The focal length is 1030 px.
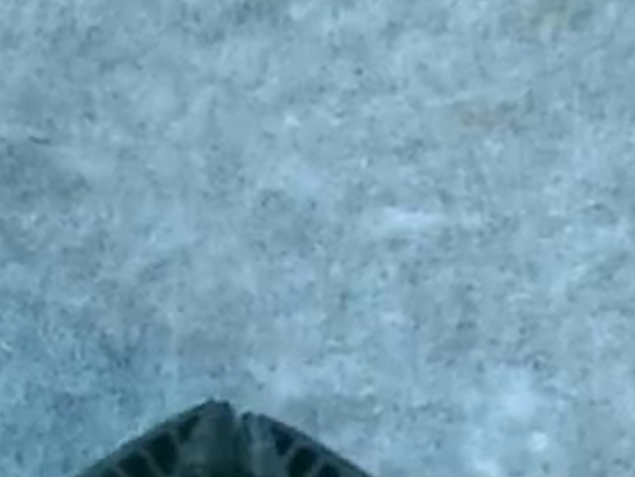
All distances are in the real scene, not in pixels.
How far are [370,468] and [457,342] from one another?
2.2cm

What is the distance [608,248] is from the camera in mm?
149

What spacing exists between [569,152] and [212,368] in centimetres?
6.2

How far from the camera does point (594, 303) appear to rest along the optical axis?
0.482ft

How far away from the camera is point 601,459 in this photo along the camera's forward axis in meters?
0.141

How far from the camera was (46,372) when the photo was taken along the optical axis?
6.16 inches

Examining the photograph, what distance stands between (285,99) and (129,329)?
0.141 ft

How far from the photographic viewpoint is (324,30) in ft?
0.538

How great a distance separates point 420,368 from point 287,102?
0.152 ft

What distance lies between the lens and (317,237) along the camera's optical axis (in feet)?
0.508

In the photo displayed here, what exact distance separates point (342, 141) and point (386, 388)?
0.126 feet

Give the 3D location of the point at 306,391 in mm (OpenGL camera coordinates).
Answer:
(-2, -22, -149)

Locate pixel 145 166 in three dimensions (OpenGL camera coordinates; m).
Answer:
(-0.027, 0.011, -0.162)

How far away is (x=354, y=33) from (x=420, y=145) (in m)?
0.022

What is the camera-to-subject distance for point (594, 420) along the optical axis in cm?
14.3

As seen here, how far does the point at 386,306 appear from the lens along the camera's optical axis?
5.94 inches

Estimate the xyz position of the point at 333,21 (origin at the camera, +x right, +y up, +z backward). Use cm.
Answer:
(0.3, 3.4, -16.4)

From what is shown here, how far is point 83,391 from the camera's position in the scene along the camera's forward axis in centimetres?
15.5
